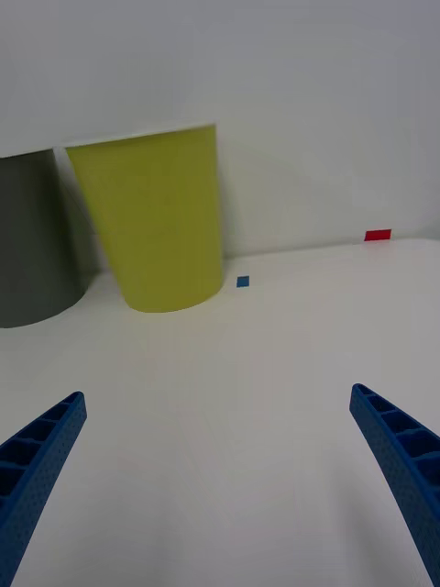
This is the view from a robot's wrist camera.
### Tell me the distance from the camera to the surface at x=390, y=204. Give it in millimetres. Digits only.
611

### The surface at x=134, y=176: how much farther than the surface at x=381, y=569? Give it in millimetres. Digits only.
209

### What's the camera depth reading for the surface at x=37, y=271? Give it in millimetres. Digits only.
501

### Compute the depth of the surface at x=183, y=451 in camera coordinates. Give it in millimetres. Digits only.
285

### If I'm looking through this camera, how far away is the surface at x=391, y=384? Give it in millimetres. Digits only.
320

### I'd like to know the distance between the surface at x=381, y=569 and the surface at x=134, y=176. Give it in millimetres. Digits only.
398

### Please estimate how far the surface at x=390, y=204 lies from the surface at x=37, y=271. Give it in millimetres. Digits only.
573

